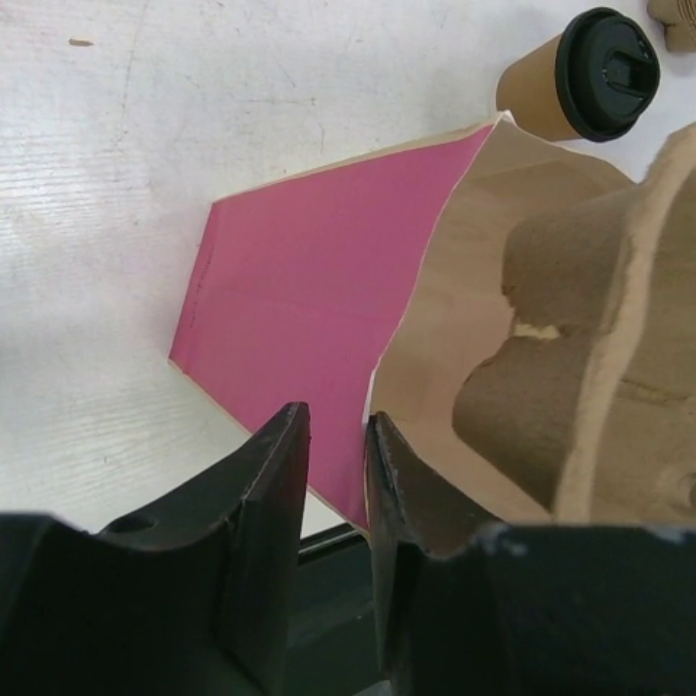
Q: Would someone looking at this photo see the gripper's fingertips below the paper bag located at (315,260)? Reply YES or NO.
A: YES.
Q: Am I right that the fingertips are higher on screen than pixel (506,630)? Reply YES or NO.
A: YES.
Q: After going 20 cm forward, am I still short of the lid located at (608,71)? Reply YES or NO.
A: YES
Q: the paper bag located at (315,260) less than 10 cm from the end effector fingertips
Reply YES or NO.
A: YES
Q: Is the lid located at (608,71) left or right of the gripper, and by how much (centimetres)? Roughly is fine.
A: Just about 18 cm to the right.
